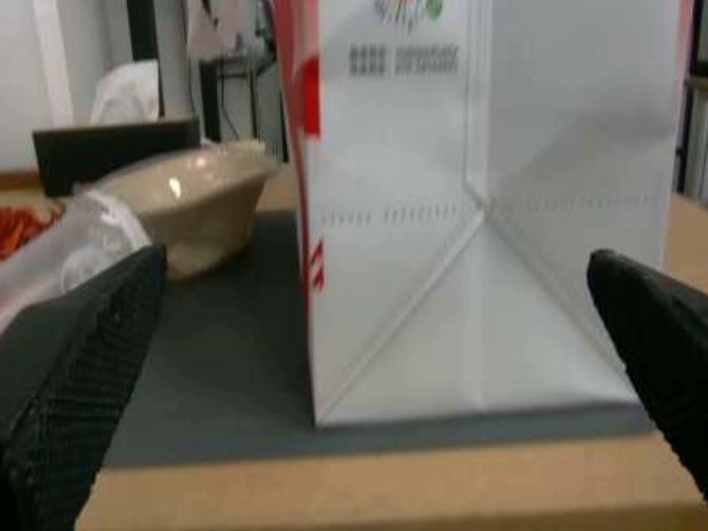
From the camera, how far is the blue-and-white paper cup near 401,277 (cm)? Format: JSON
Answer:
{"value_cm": null}
Camera-to-spot at pixel 706,345 range (cm)? Format: JSON
Answer:
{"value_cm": 9}
Find any bag. Give the pixel, then the depth in cm. Format: JSON
Answer:
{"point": [479, 143], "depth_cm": 24}
